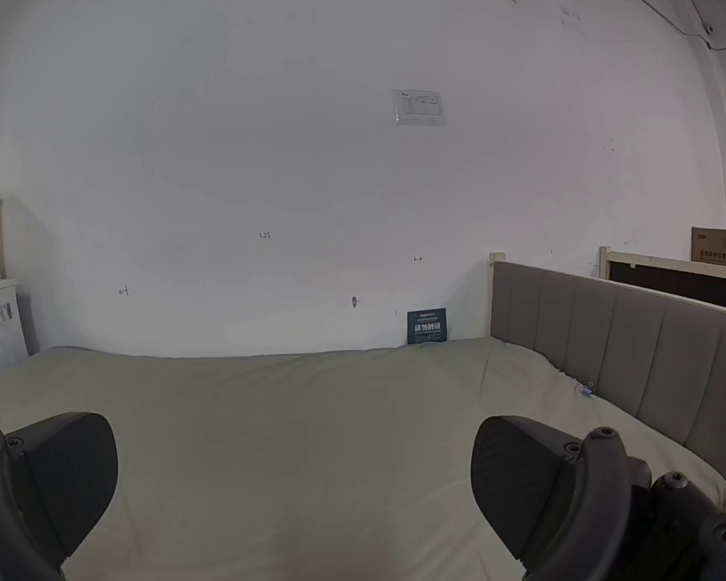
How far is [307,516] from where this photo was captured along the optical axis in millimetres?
455

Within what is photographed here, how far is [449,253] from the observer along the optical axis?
1326 millimetres

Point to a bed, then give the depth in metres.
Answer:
[285,413], 0.772 metres

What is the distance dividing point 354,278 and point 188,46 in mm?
1252

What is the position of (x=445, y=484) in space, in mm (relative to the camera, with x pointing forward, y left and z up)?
(530, -170, -362)

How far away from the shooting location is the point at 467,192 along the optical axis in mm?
1300

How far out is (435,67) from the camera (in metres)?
1.183

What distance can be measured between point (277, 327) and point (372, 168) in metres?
0.737

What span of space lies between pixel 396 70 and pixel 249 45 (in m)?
0.639

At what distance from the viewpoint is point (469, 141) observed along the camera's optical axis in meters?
1.268

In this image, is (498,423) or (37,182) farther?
(37,182)

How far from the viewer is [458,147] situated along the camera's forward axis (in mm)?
1262

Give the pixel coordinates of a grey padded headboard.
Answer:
(634, 346)

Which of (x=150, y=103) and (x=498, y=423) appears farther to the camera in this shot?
(x=150, y=103)

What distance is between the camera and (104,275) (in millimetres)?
1051

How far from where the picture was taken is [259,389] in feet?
2.935

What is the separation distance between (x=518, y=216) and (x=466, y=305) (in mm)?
483

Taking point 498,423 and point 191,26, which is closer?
point 498,423

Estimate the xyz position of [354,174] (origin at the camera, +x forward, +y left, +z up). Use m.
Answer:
(1.195, 0.024, 0.451)
